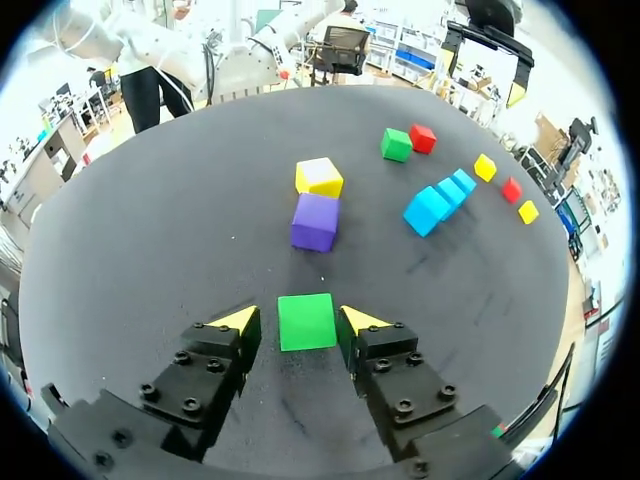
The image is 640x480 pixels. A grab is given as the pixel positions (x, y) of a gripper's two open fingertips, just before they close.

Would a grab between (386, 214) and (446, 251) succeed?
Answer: No

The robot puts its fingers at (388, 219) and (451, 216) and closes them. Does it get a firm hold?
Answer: No

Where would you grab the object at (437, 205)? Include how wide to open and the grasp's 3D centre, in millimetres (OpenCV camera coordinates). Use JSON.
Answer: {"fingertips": [[405, 200], [440, 231]], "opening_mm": 46, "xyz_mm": [112, -16, 182]}

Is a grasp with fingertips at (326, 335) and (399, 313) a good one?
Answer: No

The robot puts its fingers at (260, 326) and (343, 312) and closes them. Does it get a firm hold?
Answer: Yes

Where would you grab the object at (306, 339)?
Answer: [[263, 326], [342, 324]]

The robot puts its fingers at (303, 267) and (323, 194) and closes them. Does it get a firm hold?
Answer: No

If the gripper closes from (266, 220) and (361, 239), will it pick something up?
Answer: Yes

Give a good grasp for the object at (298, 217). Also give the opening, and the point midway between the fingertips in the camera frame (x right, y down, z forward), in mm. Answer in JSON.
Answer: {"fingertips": [[281, 223], [346, 236]], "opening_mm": 52, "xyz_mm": [6, -3, 163]}

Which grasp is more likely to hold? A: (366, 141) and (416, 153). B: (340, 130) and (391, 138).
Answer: A

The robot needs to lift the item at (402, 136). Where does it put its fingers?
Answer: [[374, 145], [412, 155]]

